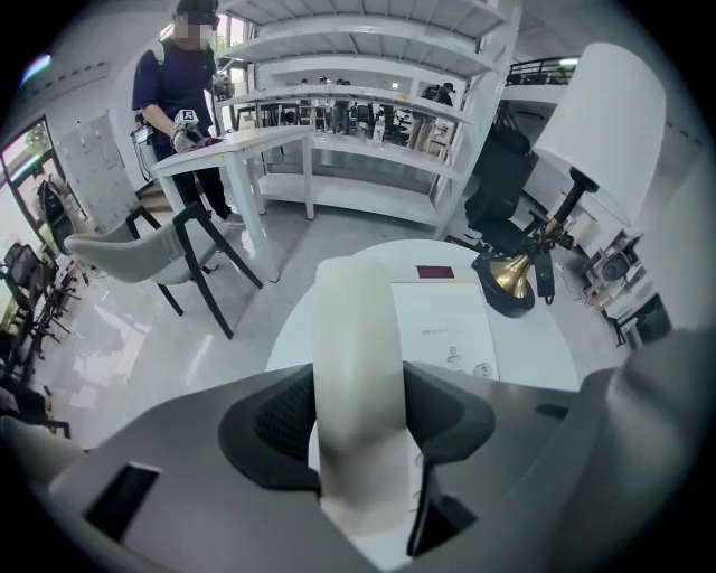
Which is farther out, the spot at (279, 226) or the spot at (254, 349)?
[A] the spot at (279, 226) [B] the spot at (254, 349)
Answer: A
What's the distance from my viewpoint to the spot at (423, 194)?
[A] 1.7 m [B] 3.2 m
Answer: A
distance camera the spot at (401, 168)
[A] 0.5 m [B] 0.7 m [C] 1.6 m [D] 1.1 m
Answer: C
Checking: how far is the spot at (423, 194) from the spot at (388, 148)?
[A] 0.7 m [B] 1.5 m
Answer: A
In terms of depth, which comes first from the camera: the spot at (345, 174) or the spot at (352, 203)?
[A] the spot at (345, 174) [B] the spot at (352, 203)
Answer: B
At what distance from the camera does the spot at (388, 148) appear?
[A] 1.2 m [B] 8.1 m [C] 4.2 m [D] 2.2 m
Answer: A
